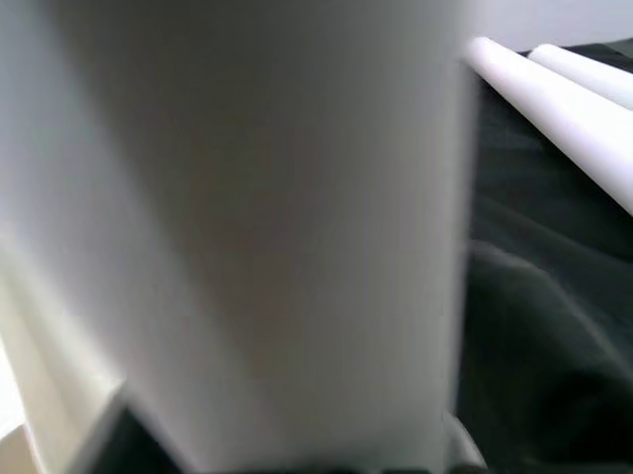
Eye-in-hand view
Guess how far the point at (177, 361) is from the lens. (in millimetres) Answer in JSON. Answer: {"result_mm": 63}
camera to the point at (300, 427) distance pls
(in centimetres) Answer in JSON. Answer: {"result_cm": 6.5}
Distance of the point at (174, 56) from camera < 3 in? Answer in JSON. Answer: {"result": true}
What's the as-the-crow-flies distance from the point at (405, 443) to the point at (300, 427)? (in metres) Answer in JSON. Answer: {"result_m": 0.018}
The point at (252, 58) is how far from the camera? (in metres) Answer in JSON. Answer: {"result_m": 0.044}
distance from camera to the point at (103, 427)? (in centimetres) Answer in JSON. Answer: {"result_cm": 6.3}
